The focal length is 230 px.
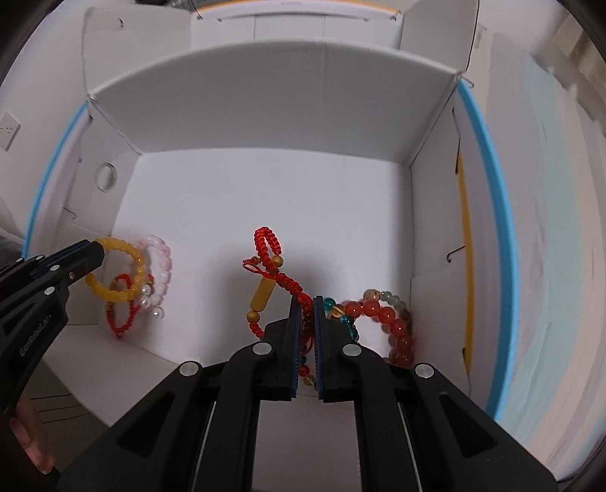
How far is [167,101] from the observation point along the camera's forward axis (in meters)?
0.15

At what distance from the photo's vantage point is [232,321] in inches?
7.00

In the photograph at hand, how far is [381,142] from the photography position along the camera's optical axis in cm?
19.0

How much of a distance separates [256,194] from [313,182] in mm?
53

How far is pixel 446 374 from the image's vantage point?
104mm

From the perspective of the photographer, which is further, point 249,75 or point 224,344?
point 224,344

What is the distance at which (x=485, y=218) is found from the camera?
90 mm

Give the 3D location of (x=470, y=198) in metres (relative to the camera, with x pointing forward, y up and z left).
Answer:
(0.104, 0.027, -0.088)

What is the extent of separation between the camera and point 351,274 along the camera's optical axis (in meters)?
0.19

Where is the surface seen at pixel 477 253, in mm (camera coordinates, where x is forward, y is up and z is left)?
(96, -3, -84)

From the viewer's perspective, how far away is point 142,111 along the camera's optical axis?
0.16 m

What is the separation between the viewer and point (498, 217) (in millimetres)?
80

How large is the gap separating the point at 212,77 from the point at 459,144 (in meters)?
0.18

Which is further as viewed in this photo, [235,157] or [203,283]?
[235,157]

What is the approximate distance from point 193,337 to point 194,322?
1.3 centimetres

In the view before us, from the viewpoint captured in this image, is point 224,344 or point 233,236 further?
point 233,236

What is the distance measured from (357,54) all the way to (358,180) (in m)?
0.12

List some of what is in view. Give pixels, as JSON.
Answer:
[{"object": "red braided cord bracelet", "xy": [279, 276]}, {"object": "large red-orange round-bead bracelet", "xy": [394, 326]}, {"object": "pale pink-and-white bead bracelet", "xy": [161, 265]}]
